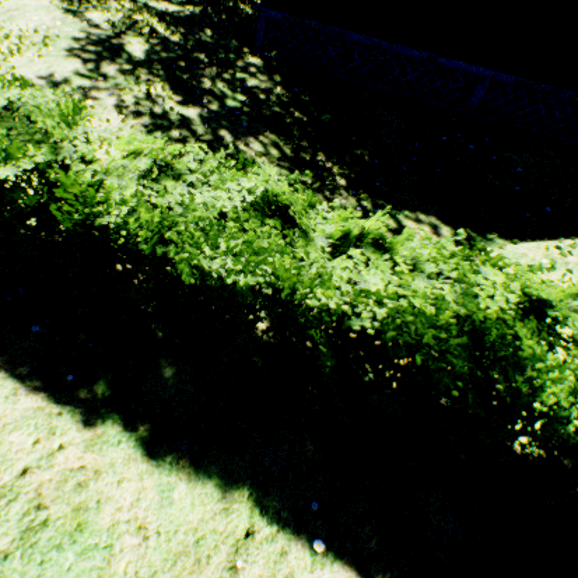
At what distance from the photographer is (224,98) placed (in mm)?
8205

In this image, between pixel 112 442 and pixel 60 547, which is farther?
pixel 112 442

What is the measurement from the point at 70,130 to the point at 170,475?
119 inches

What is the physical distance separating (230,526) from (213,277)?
73.8 inches

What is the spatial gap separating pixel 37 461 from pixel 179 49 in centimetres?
895

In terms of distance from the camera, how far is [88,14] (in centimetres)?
953

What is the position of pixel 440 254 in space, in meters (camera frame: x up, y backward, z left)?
(0.31, -3.68, -1.19)

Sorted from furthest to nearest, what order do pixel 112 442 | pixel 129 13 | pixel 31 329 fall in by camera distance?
pixel 129 13 → pixel 31 329 → pixel 112 442

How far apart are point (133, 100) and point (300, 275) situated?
6123 millimetres

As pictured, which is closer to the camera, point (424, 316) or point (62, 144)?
point (424, 316)

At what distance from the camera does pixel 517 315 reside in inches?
143

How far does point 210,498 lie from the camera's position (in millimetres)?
3731

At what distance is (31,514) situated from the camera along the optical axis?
117 inches

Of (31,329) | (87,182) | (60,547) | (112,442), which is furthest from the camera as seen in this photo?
(31,329)

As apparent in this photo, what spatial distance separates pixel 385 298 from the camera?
11.1ft

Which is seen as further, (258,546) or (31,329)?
(31,329)

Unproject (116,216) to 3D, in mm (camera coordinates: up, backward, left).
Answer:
(604, -3491, 1407)

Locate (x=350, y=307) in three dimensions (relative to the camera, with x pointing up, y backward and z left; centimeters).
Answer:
(-11, -332, -43)

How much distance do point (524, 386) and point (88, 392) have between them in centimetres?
351

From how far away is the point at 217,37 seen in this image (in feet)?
33.4

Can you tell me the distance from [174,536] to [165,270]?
6.31 ft

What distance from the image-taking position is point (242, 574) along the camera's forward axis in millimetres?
3458

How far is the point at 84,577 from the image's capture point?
2.92 meters
